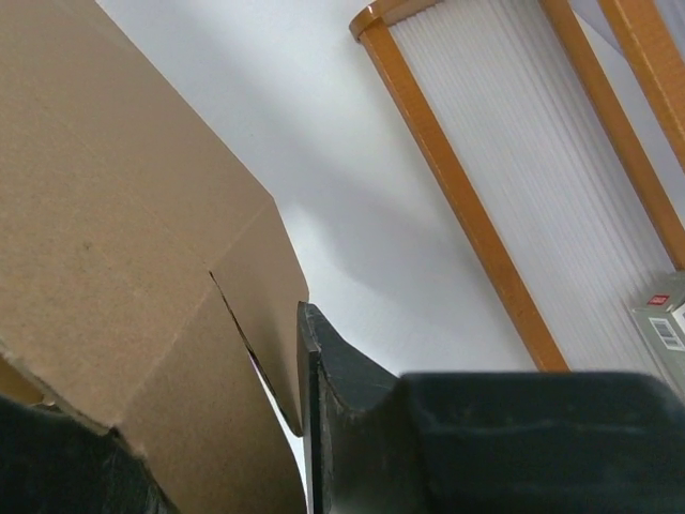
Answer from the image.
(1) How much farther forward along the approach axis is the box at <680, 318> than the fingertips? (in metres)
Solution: 0.12 m
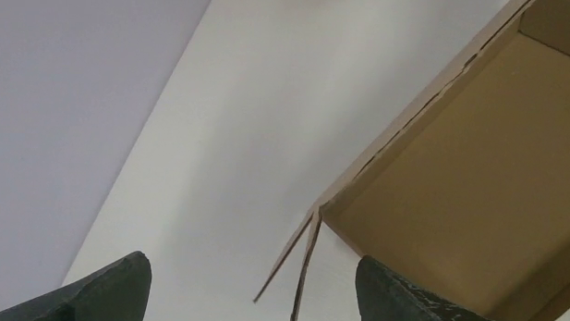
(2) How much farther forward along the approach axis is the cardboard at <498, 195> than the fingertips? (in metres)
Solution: 0.15 m
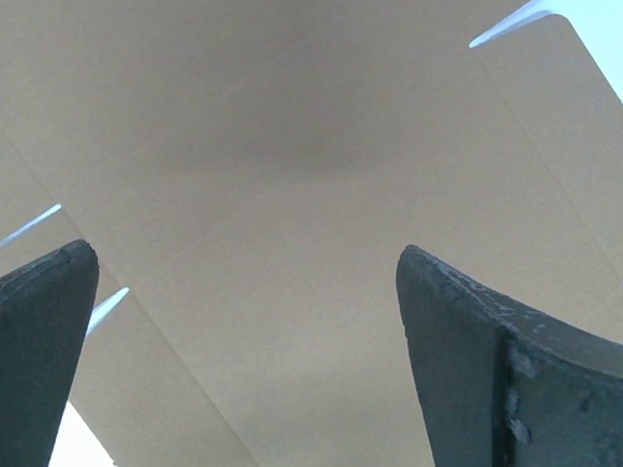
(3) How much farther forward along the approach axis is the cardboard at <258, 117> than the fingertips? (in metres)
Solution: 0.14 m
